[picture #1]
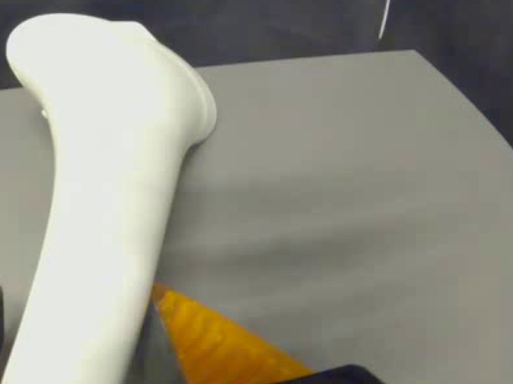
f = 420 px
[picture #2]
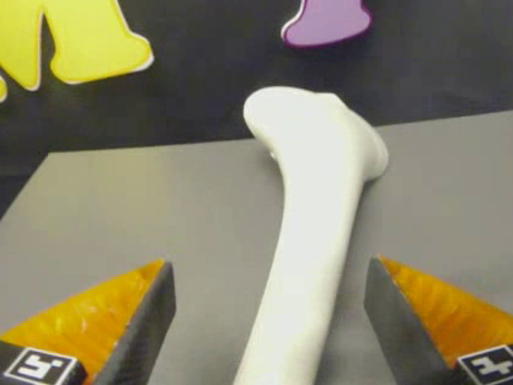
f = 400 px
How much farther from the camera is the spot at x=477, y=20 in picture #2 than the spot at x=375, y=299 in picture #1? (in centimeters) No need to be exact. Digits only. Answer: 32
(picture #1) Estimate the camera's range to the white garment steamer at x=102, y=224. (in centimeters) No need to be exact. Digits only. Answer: 12
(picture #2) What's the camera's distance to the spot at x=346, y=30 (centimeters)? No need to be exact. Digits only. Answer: 54
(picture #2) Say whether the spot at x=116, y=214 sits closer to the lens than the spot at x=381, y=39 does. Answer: yes
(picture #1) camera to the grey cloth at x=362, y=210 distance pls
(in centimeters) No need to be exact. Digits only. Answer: 20
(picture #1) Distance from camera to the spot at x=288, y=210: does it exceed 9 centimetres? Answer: yes
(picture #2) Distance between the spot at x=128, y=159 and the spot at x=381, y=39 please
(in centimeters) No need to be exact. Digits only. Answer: 44
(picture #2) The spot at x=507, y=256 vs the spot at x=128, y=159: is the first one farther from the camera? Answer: no
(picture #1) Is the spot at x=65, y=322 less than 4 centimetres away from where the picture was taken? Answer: no
